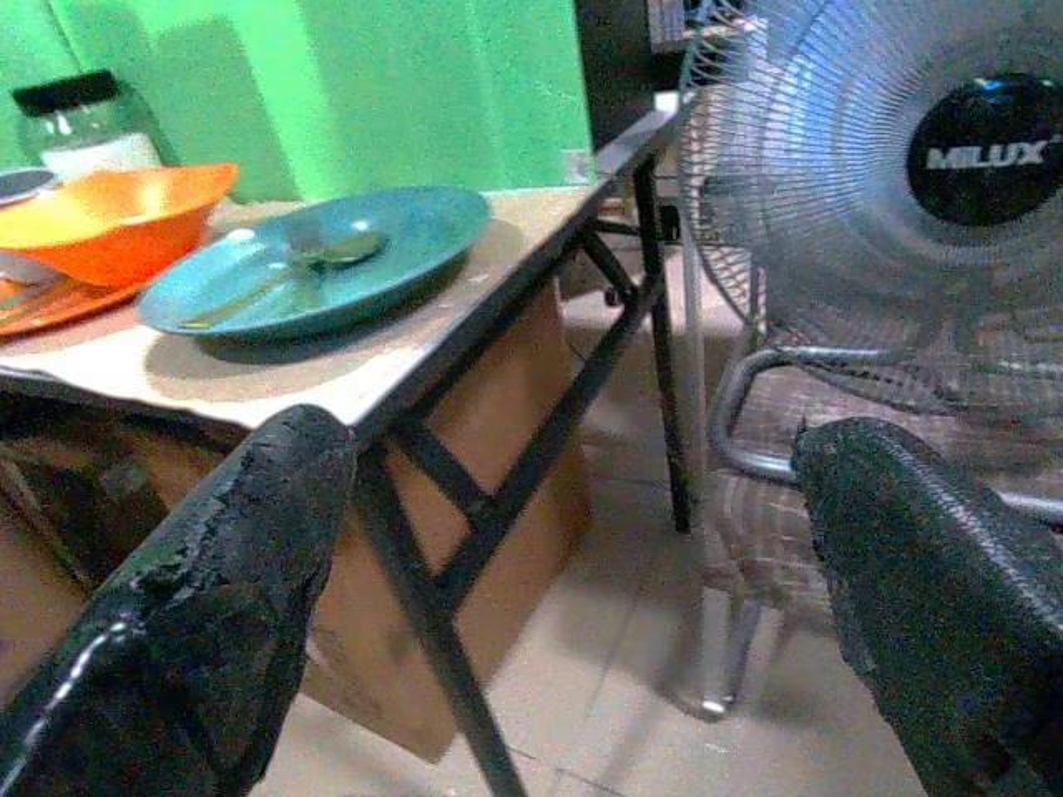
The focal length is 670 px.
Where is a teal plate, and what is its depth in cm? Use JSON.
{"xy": [429, 224], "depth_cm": 45.1}
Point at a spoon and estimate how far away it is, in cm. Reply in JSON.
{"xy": [359, 248], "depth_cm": 45.9}
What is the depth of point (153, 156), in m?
0.708
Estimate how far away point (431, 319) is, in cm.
37.2
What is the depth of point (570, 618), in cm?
93.2
